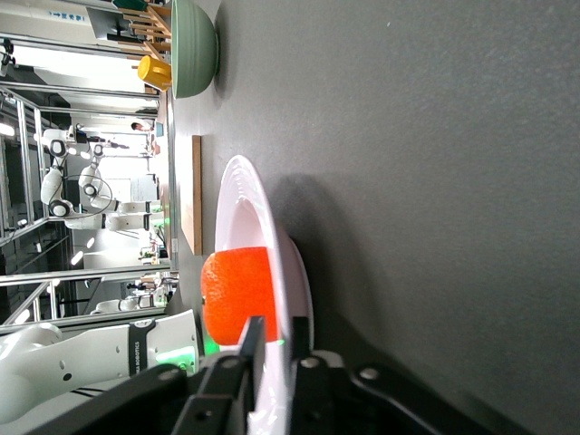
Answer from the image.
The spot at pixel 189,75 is 40 mm above the work surface.
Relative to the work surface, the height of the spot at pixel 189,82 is 39 mm.
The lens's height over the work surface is 92 mm.
